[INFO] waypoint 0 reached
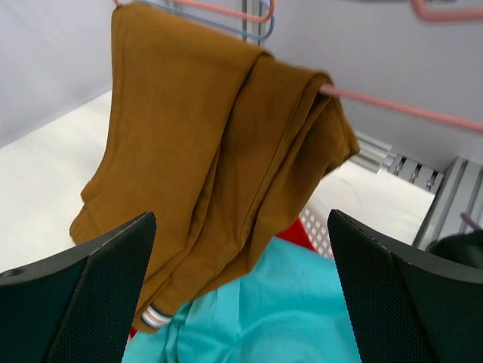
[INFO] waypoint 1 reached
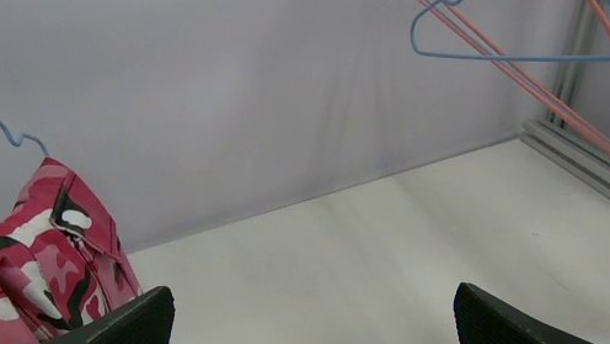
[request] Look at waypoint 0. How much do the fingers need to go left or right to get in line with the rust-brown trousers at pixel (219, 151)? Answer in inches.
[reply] 0.7 inches to the left
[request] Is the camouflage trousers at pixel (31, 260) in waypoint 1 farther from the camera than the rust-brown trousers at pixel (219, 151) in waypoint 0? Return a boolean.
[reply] True
